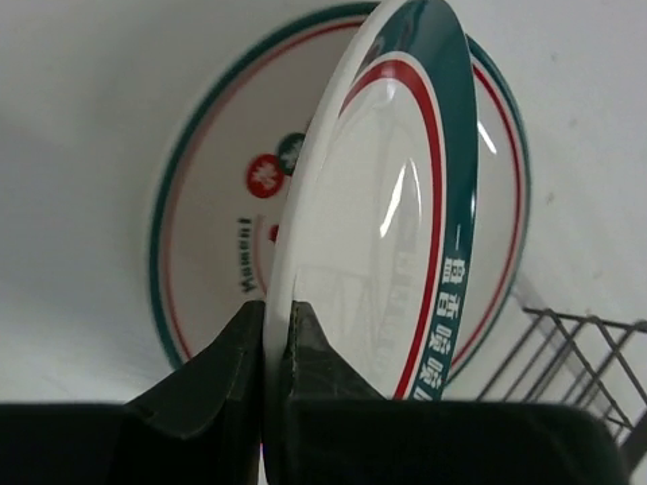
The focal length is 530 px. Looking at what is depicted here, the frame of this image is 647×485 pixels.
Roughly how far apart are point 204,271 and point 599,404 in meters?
0.35

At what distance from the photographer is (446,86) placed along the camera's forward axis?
204mm

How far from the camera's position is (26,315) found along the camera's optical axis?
19.0cm

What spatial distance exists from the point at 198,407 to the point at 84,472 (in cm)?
3.9

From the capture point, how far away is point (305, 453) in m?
0.04

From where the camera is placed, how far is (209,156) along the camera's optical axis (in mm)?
206

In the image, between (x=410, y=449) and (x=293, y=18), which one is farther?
(x=293, y=18)

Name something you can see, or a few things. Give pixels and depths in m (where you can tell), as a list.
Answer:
- teal-and-red-rimmed plate (391, 209)
- desk (20, 128): 0.175 m

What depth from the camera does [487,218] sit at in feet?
0.91

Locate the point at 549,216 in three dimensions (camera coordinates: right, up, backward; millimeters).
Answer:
(139, 16, -332)

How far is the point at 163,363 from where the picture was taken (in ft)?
0.73

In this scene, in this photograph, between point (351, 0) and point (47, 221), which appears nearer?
point (47, 221)

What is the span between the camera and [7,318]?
0.19m

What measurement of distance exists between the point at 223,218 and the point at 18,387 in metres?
0.10

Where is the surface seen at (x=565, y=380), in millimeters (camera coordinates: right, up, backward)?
(175, -100, -387)

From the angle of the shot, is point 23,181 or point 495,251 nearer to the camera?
point 23,181

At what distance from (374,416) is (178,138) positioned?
7.36 inches

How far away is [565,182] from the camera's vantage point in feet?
1.09
